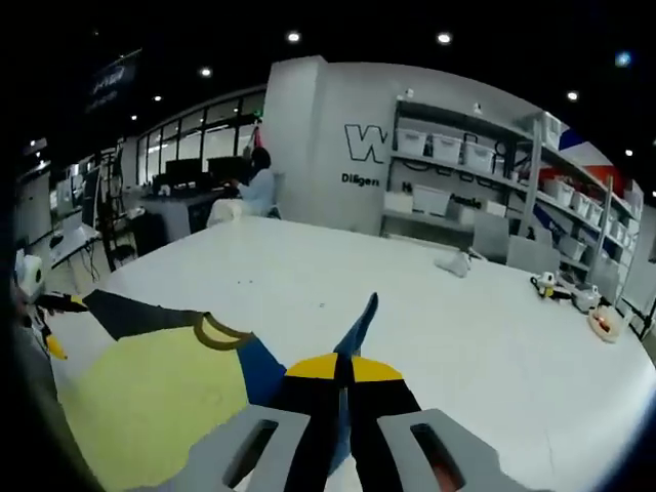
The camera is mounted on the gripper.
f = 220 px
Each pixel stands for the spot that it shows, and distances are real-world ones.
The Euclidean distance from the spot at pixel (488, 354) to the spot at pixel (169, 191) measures 305.0 cm.
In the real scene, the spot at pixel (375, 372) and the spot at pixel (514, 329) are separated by 57.0 cm, point to point.
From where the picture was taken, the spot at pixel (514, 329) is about 41.5 cm away.
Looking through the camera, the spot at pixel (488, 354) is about 34.7 cm away.
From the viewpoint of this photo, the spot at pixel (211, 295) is 45.1 cm away.
